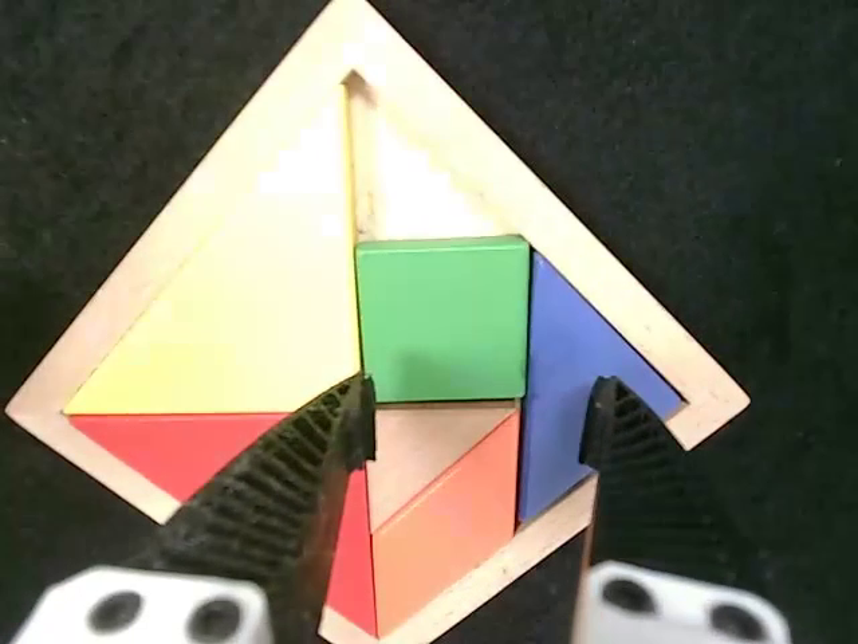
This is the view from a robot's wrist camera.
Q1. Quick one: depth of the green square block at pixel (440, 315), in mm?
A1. About 136 mm

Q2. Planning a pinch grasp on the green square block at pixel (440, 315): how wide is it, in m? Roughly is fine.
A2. About 0.04 m

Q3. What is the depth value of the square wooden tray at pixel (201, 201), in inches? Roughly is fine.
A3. About 5 in

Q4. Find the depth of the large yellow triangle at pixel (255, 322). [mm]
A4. About 136 mm

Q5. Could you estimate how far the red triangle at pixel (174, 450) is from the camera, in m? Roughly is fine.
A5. About 0.15 m

